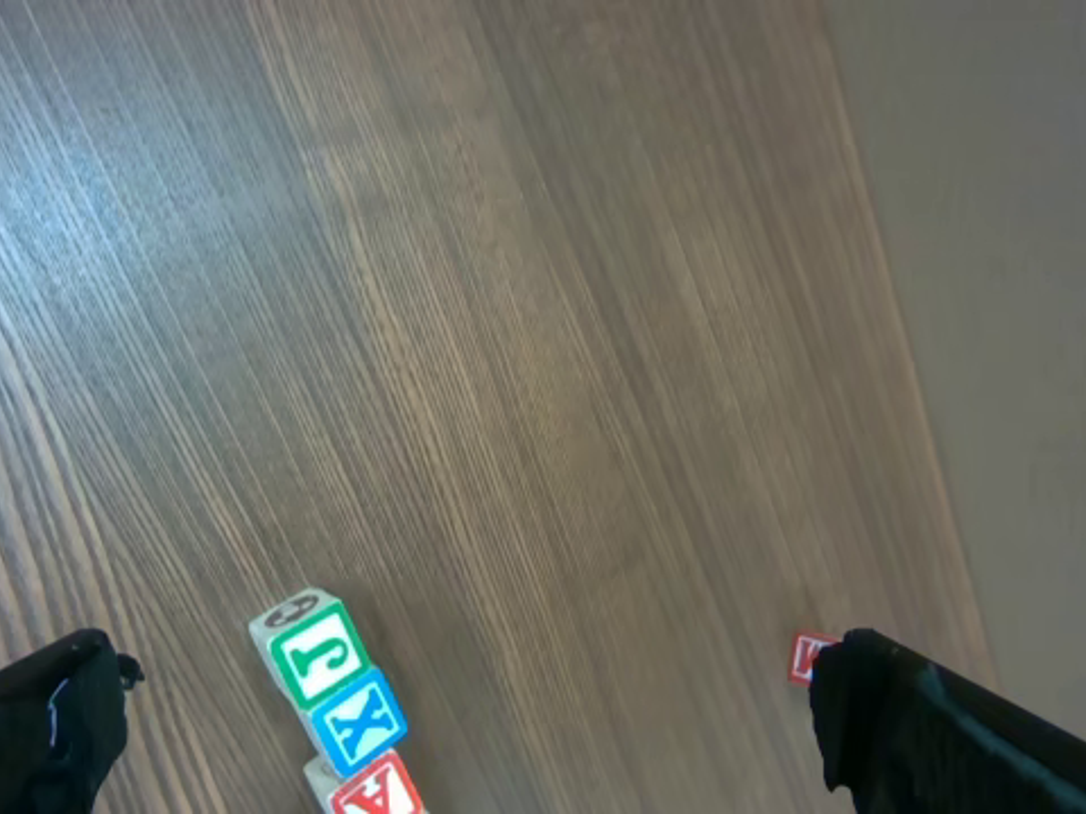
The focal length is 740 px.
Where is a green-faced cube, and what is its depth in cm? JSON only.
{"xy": [311, 647], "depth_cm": 25.8}
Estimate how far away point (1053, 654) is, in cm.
50.4
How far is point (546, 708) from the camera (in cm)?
34.2
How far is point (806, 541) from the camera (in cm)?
44.1
